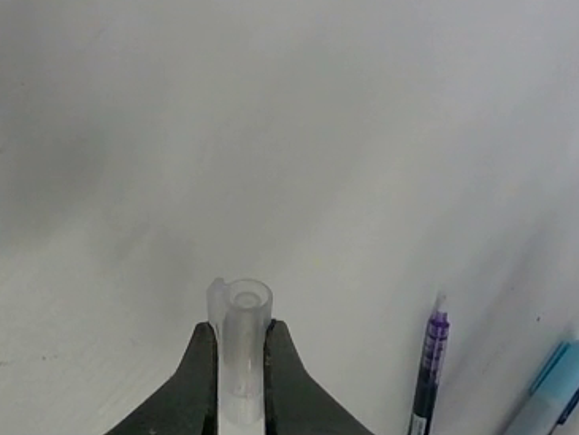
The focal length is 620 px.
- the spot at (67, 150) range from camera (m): 0.17
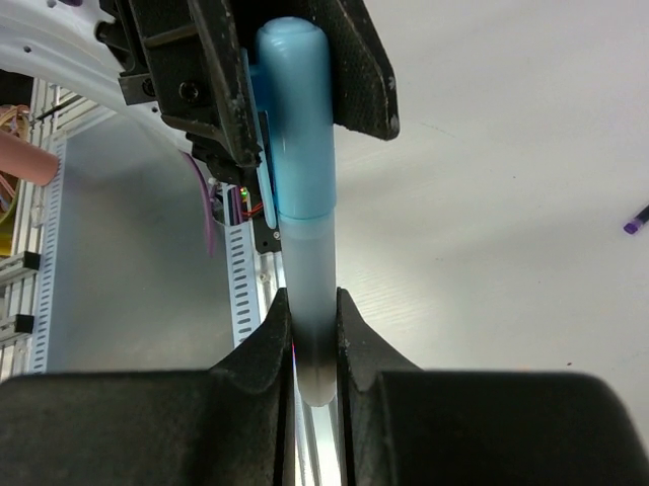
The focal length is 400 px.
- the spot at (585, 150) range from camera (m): 0.38
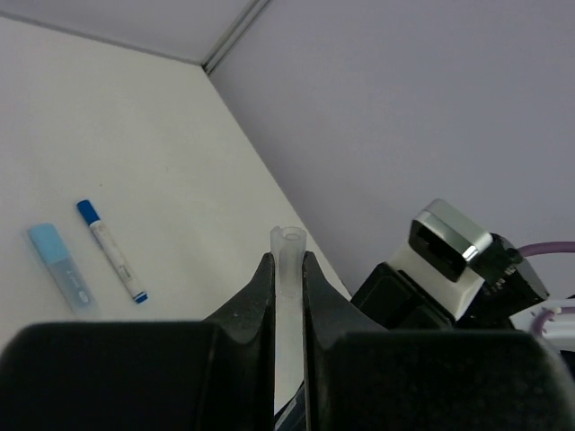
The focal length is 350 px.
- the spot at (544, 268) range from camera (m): 0.67
